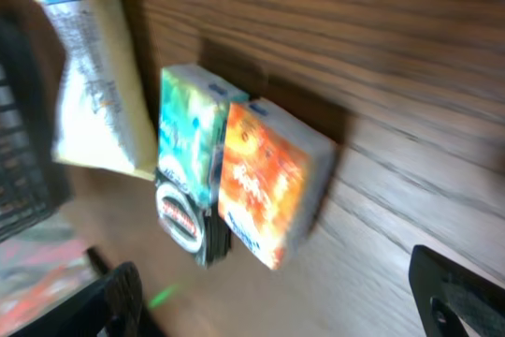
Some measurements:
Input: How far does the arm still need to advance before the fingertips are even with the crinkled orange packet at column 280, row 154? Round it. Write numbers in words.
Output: five centimetres
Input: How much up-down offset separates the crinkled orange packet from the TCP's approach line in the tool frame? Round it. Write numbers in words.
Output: up: two centimetres
